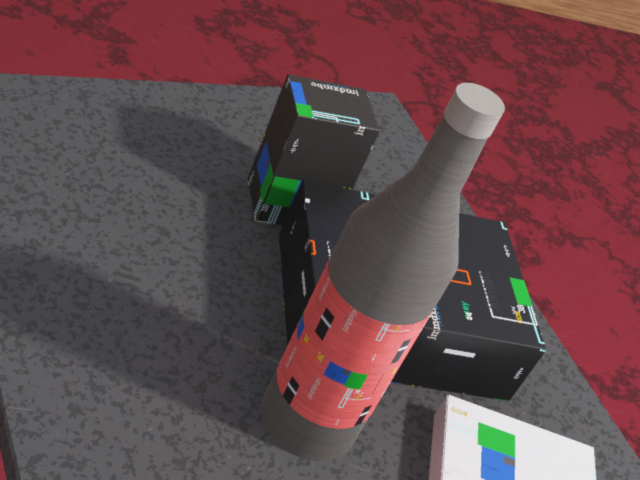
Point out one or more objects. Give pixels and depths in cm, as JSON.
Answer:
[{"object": "box", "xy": [310, 143], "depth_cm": 85.2}]

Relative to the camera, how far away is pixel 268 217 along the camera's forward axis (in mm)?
903

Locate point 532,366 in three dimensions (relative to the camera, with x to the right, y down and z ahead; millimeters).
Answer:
(171, 102, 817)

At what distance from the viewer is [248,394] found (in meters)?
0.76

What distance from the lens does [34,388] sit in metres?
0.70

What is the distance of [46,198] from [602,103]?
9.624ft

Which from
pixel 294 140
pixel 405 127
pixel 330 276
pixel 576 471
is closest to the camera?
pixel 330 276

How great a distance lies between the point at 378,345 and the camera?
25.67 inches

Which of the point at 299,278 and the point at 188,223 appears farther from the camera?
the point at 188,223

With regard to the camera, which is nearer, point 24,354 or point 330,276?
point 330,276

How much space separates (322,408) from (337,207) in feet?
0.68

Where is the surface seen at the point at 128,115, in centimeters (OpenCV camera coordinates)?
(-18.1, -11.7, 95.5)

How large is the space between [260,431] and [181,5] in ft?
8.04

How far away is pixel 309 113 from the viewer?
2.745 ft

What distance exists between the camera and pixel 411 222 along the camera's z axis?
0.60 meters

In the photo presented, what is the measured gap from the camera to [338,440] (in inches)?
28.38

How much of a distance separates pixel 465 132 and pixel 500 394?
1.097ft

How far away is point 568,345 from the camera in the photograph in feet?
8.07
